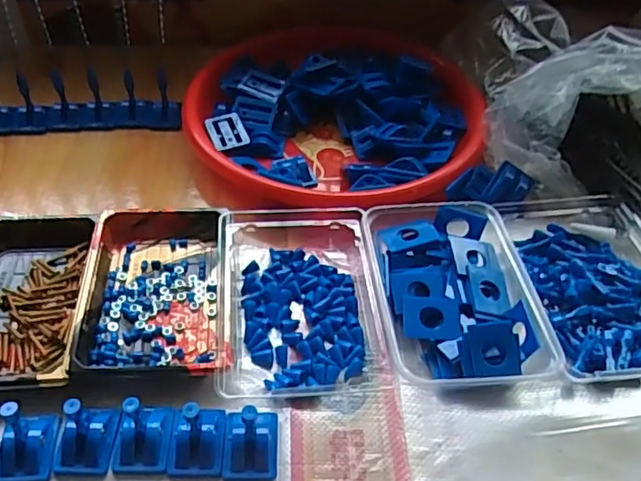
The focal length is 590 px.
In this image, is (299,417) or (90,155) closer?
(299,417)

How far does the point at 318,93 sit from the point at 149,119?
0.181 m

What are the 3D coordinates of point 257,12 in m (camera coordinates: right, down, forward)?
(-0.079, -0.287, 0.745)

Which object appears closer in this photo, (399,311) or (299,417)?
(299,417)

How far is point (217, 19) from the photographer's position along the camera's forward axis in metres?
0.741

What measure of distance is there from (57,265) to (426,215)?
12.18 inches

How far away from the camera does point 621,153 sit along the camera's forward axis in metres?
0.554

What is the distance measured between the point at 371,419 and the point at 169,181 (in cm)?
30.0

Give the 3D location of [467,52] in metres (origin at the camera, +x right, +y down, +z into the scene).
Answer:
(0.161, -0.206, 0.657)

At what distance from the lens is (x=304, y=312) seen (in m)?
0.464

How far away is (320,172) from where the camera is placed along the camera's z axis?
0.582 m

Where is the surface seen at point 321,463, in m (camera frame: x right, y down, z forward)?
(0.001, 0.141, 0.376)

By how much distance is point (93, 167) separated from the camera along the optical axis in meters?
0.581

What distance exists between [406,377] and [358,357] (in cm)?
3.6

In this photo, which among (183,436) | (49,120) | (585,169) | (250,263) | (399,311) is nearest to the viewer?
(183,436)

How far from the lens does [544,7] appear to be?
0.602 meters

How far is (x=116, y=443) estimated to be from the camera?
1.219 ft

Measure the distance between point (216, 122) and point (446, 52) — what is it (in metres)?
0.278

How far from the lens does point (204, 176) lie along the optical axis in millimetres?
566

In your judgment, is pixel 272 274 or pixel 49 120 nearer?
pixel 272 274

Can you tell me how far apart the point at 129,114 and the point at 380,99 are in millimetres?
265

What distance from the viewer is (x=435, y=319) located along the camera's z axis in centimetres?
43.8

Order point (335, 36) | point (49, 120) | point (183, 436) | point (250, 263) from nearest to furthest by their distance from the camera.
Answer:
point (183, 436)
point (250, 263)
point (49, 120)
point (335, 36)
